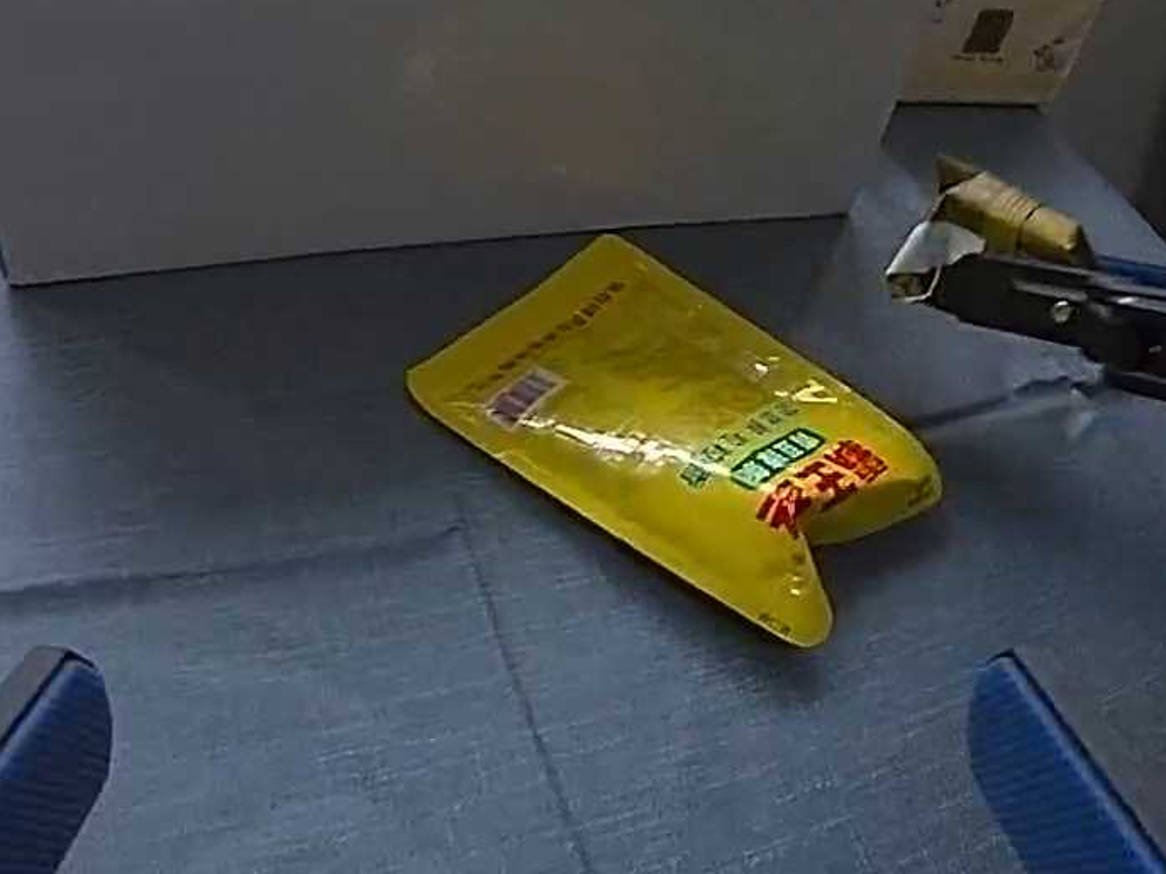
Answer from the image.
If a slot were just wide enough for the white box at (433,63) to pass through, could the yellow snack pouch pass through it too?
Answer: yes
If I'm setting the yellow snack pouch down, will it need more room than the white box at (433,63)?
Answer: no
